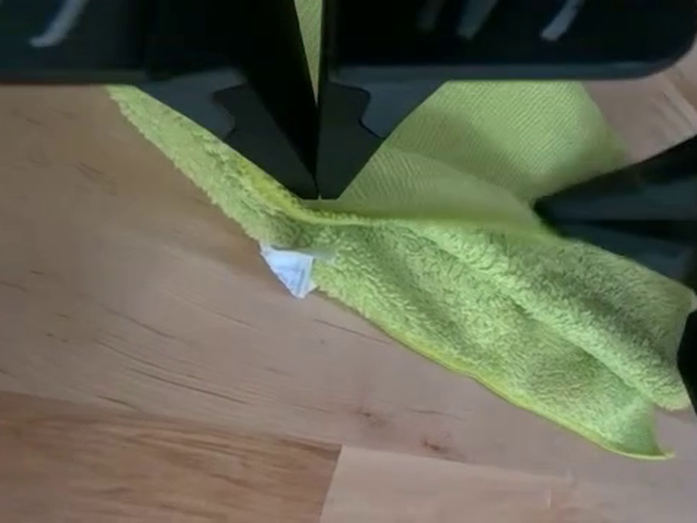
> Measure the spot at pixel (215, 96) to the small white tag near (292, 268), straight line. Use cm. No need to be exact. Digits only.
8
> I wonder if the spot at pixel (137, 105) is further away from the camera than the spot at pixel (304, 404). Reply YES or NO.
NO
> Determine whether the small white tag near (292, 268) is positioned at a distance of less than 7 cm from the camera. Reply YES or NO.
NO
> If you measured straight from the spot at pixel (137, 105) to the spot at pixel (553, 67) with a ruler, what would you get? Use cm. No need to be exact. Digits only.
11
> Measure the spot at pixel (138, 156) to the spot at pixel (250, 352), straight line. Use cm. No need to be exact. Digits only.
6
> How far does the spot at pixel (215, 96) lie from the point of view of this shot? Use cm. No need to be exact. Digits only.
6
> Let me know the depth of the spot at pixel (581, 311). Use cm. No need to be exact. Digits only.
19
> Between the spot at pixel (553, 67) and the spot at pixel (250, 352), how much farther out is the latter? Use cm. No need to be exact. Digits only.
11
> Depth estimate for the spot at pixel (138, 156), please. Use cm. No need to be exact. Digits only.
12
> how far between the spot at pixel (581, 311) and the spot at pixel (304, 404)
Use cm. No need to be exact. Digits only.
12
